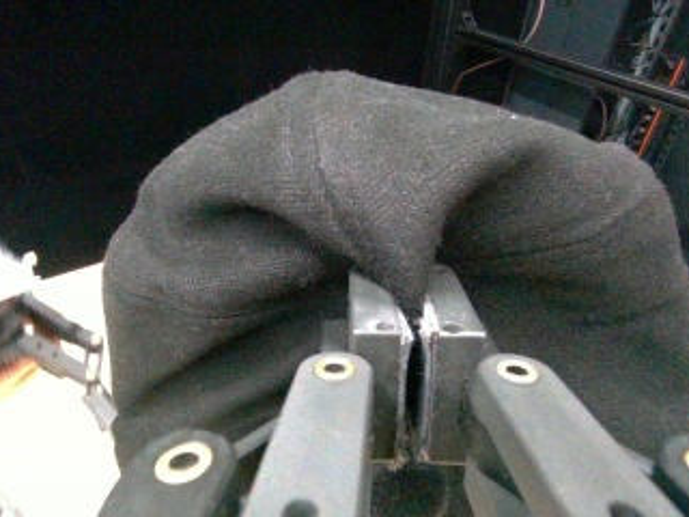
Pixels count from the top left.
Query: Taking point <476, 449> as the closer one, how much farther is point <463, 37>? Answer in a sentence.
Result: That's about 130.0 centimetres.
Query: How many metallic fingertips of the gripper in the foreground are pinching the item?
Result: Two metallic fingertips are pinching the item.
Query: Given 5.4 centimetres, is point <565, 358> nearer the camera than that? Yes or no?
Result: no
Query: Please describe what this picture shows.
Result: The picture shows a robotic gripper pinching a dark grey woven fabric item, with a bright white surface and another mechanical arm at the left and a dark rack with cables in the background.
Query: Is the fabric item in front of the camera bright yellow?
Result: No, the fabric item is dark grey.
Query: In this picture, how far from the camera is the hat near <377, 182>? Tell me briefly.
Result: 8.6 centimetres from the camera.
